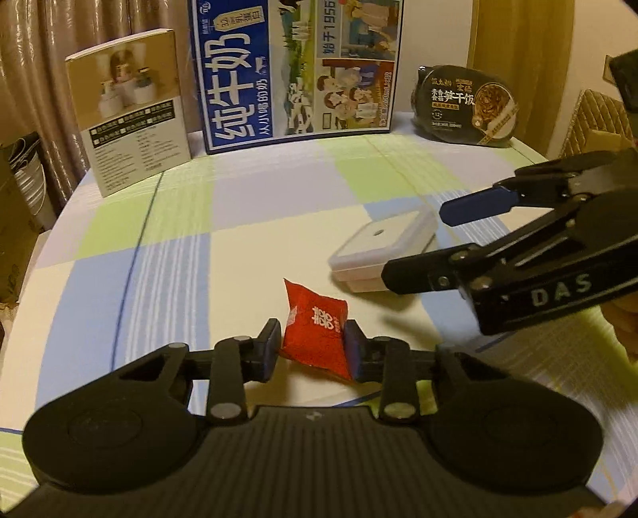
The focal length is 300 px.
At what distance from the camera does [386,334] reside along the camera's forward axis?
183 millimetres

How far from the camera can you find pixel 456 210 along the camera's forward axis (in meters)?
0.185

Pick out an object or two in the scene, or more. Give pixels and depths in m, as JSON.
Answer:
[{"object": "red candy packet", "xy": [315, 335], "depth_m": 0.139}, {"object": "counter", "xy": [255, 223], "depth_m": 0.262}]

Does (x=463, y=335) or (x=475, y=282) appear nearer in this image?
(x=475, y=282)

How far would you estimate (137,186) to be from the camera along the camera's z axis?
0.315 metres

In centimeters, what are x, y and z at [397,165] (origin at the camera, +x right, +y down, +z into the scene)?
(10.4, -10.9, 35.1)

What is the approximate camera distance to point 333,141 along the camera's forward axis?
1.319ft

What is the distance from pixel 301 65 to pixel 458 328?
34.1 centimetres

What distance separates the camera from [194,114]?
34.1 cm

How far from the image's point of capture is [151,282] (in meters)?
0.209

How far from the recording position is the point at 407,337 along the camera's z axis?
0.180 m

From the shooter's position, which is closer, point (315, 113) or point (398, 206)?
point (398, 206)

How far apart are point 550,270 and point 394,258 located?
0.098 meters

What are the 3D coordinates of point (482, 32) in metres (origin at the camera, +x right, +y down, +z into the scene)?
(0.366, -0.481, 0.434)

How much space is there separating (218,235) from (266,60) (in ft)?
0.749

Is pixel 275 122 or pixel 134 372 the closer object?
pixel 134 372

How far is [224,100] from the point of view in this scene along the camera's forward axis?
32.5 centimetres

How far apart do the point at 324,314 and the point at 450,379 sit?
84 mm
